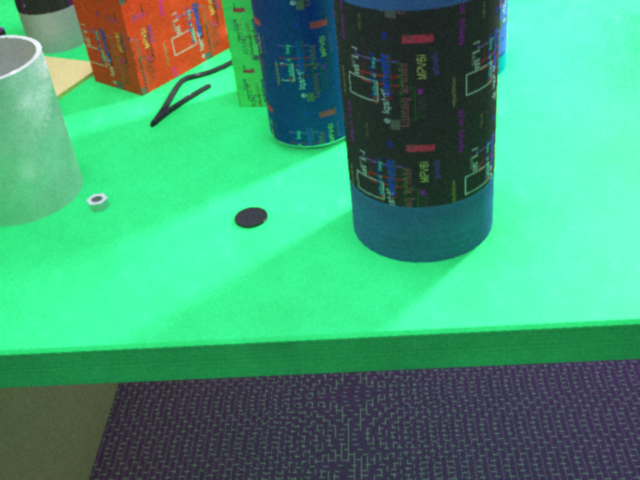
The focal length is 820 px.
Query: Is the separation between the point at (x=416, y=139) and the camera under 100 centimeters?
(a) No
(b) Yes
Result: (b) Yes
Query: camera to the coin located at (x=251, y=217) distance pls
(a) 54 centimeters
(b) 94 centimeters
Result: (a) 54 centimeters
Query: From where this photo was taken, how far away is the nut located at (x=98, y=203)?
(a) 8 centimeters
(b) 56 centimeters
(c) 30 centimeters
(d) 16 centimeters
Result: (b) 56 centimeters
